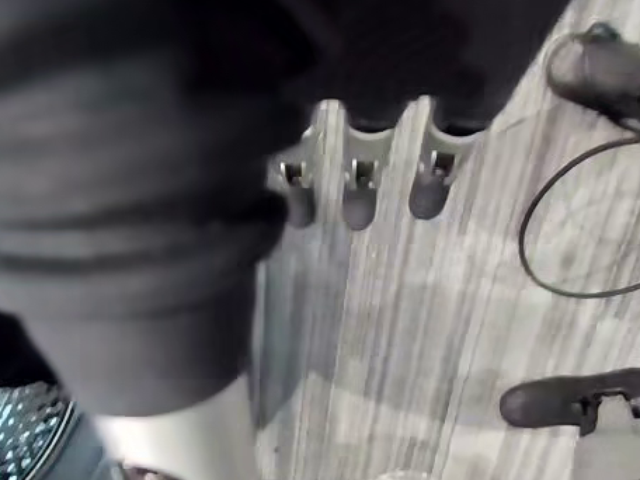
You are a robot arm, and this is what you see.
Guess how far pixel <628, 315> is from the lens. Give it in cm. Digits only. 52.0
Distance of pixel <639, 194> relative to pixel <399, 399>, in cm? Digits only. 43.4
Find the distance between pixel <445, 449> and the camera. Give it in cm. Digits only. 63.9
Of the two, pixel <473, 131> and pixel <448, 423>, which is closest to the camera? pixel <473, 131>
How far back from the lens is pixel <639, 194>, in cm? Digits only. 49.9
